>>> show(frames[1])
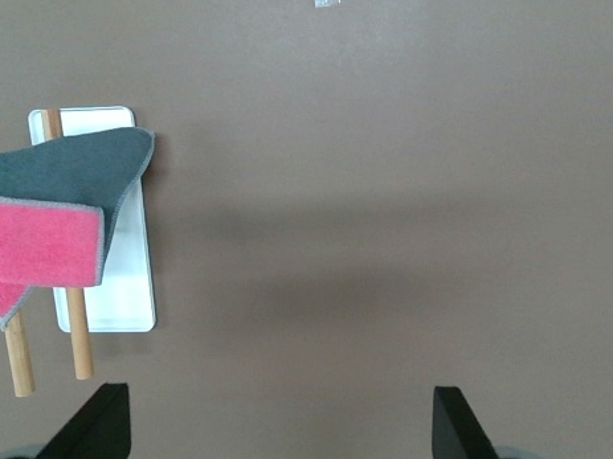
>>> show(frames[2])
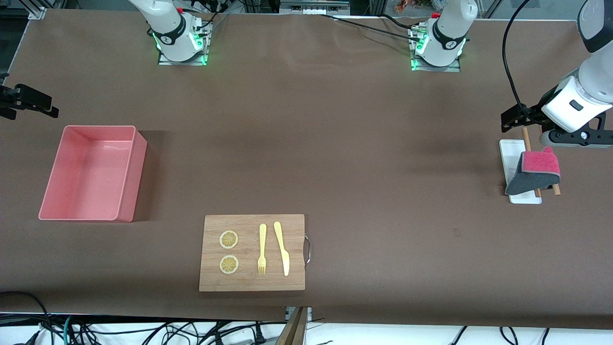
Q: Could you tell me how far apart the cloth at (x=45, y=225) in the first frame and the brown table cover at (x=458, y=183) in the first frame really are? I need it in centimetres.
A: roughly 37.3 cm
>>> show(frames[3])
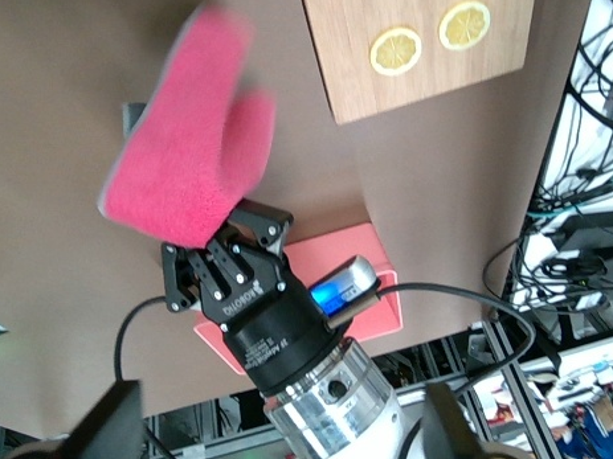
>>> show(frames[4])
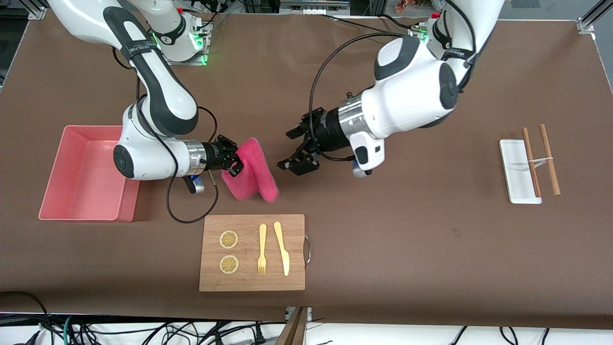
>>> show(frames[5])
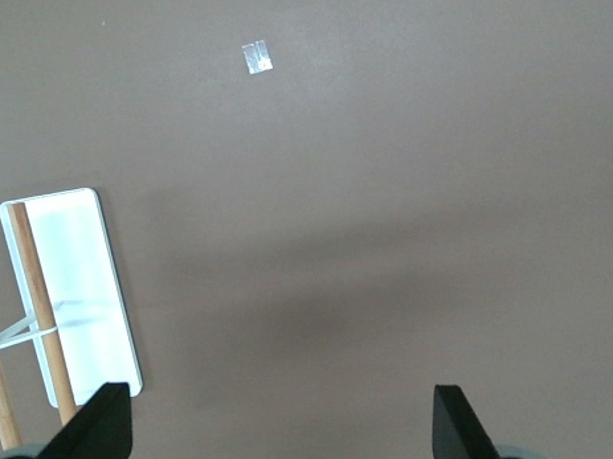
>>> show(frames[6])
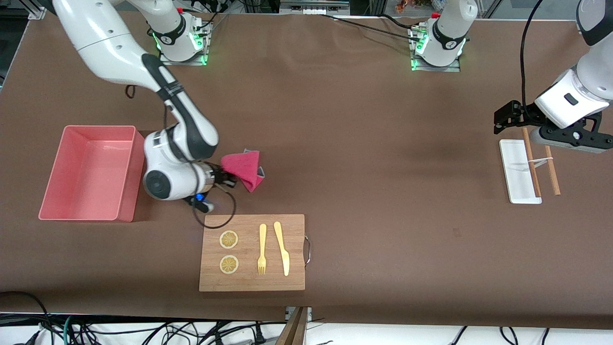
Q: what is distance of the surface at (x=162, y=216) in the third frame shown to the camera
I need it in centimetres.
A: Estimated at 33.0 cm.
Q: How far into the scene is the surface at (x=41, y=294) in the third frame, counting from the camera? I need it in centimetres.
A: The camera is 84.2 cm from the surface at (x=41, y=294) in the third frame.
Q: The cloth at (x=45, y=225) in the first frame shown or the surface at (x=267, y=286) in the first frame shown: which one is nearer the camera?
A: Closer: the cloth at (x=45, y=225) in the first frame shown
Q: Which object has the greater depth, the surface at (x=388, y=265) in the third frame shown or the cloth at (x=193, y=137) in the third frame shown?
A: The surface at (x=388, y=265) in the third frame shown lies farther out.
